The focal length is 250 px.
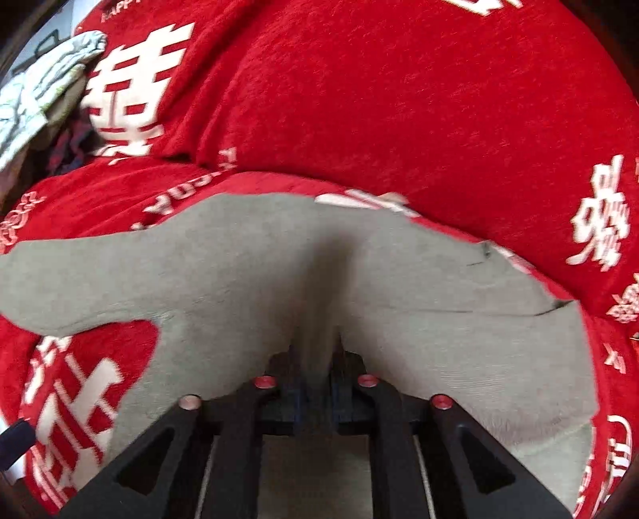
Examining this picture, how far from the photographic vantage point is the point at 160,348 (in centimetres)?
11.7

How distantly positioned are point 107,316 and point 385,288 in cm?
20.5

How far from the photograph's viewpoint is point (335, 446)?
0.102m

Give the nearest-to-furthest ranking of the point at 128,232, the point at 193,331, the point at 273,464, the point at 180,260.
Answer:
1. the point at 273,464
2. the point at 193,331
3. the point at 180,260
4. the point at 128,232

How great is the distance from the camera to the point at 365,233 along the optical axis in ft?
0.751

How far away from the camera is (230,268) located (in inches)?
6.75

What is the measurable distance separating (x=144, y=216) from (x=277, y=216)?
0.168m

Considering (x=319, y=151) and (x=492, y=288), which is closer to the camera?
(x=492, y=288)

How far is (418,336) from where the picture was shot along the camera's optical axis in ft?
0.512

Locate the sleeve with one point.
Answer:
(100,279)

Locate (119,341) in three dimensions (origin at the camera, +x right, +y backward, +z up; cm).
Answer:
(-13.6, -12.8, -4.8)

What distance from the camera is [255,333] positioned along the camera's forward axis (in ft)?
0.456

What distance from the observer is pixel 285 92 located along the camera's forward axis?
231mm

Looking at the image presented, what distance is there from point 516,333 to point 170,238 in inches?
12.81

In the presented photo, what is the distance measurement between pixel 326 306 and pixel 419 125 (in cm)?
20.8

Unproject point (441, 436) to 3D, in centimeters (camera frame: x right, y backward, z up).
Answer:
(3.6, -5.0, -4.6)

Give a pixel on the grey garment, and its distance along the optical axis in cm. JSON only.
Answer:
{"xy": [439, 339], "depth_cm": 15.6}

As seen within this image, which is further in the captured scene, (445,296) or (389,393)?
(445,296)

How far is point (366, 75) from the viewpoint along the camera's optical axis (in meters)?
0.193

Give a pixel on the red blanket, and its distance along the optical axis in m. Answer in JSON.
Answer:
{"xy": [399, 100], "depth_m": 0.197}
